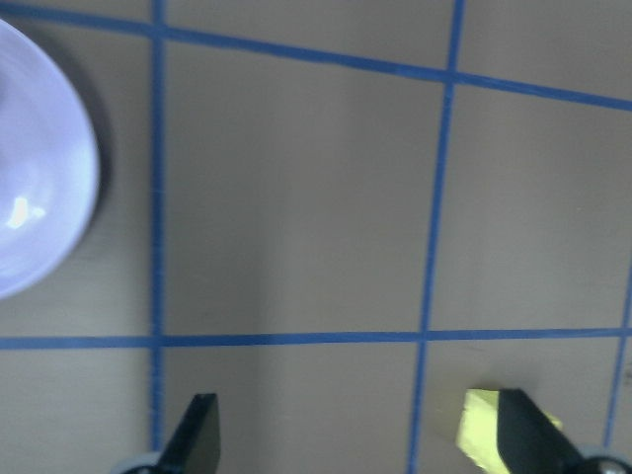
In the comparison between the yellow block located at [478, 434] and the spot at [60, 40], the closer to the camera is the spot at [60, 40].
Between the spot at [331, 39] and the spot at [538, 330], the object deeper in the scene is the spot at [538, 330].
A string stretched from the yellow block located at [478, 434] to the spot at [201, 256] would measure 0.308 metres.
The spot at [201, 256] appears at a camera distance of 0.373 metres.
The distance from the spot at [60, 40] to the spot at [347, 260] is 0.276 metres.
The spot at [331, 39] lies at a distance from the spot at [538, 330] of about 0.349 metres.
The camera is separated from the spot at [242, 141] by 0.367 metres.
